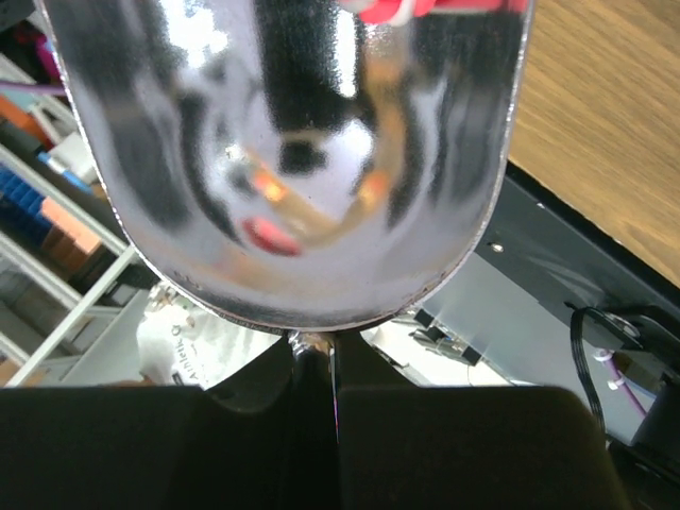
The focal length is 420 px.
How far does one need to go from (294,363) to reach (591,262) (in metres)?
0.24

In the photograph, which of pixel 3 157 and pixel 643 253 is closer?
pixel 643 253

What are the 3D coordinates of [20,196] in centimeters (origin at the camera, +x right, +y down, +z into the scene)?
(-145.0, -27.5, 185.3)

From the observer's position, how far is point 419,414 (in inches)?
1.29

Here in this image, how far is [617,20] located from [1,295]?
2359 mm

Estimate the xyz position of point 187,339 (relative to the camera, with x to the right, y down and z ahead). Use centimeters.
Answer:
(-35.2, 18.6, 94.0)

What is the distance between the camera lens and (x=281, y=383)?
3.13 inches

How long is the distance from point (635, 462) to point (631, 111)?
22.9cm

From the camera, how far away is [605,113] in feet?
0.54

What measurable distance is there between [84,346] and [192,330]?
4.945 feet

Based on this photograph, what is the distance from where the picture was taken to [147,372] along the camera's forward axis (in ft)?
3.19

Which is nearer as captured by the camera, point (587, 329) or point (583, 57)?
point (583, 57)

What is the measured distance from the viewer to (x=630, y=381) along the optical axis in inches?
15.22

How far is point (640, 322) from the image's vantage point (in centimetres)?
27.9

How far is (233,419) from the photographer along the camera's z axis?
43mm

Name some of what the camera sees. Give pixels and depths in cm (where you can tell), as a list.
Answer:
- pink candy (387, 10)
- black base rail (553, 266): 29.9 cm
- metal scoop (298, 159)

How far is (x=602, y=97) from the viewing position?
0.16 meters

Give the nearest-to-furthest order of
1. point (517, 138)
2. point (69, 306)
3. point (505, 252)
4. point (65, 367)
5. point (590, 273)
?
point (517, 138) → point (590, 273) → point (505, 252) → point (69, 306) → point (65, 367)
